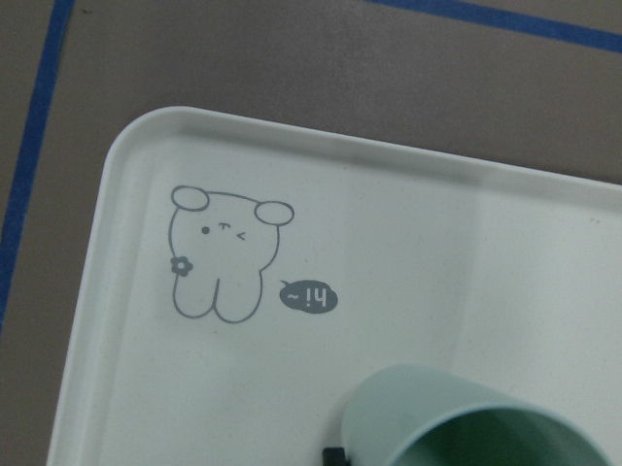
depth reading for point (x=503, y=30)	231 millimetres
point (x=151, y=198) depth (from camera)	216 millimetres
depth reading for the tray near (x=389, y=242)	222 millimetres
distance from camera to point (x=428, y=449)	204 millimetres
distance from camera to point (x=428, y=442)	206 millimetres
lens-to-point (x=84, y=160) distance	218 millimetres
